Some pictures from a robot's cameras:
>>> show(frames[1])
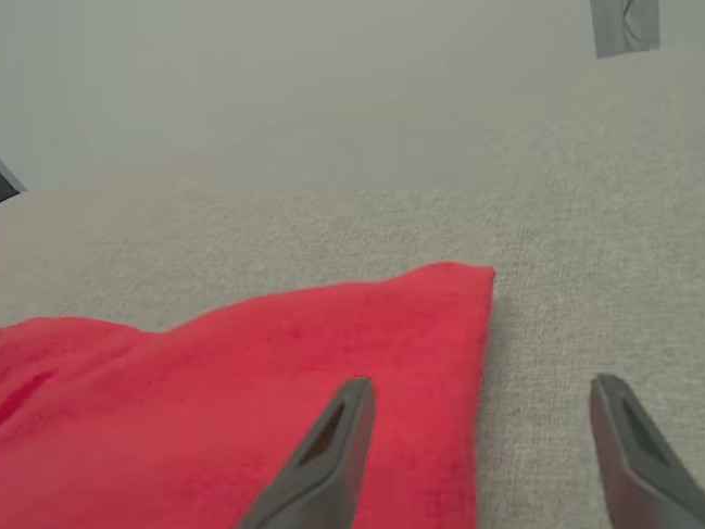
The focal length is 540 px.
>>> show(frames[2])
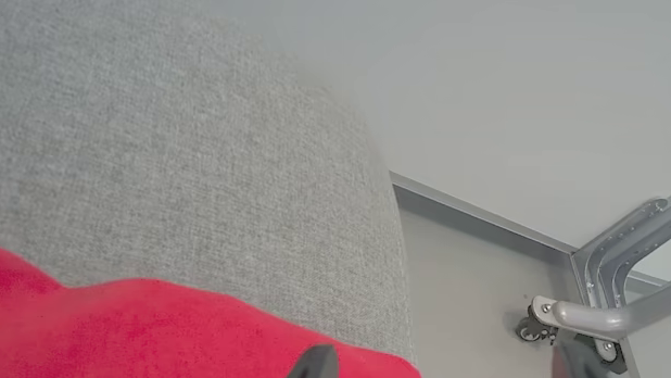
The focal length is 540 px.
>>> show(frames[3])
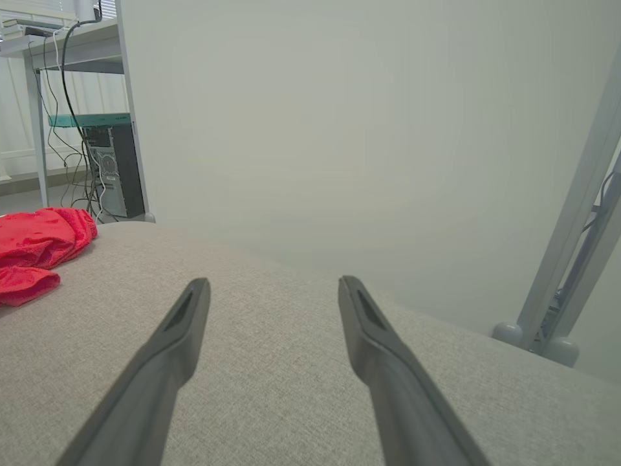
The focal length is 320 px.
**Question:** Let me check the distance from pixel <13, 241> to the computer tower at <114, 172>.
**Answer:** Estimated: 127.8 centimetres.

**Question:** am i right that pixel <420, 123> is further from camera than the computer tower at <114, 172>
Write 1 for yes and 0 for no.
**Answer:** 0

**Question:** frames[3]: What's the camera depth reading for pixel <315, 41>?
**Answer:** Its depth is about 57.4 centimetres.

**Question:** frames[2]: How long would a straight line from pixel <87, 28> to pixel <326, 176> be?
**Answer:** It comes to 9.7 centimetres.

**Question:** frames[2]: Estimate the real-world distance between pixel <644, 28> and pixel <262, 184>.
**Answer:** roughly 51.2 centimetres

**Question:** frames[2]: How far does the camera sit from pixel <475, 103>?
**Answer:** 63.5 centimetres or so.

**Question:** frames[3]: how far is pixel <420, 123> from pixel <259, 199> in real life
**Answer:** Roughly 35.6 centimetres in a straight line.

